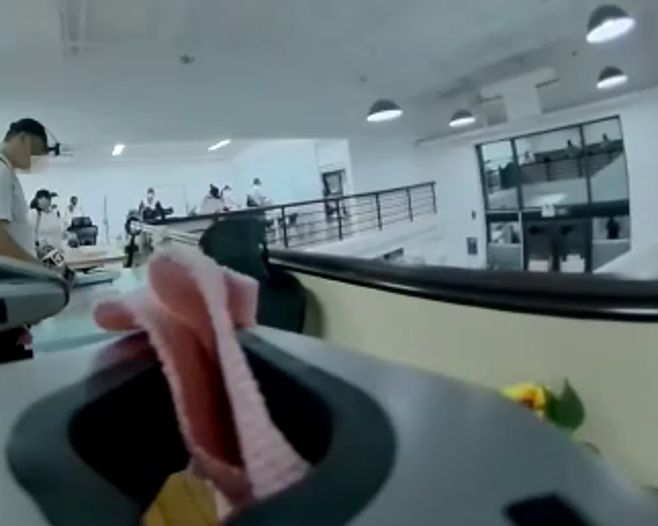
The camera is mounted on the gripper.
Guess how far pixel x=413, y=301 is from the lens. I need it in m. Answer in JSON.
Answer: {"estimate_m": 0.68}
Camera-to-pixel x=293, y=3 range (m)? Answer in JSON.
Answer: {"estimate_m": 2.82}
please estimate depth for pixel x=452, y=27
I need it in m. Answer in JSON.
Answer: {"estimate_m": 3.80}
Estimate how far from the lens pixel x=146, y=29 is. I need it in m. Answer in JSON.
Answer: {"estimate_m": 2.51}
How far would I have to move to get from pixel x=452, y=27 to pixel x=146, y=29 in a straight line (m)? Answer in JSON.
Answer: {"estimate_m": 4.32}
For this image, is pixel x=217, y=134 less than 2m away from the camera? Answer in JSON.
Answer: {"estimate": false}
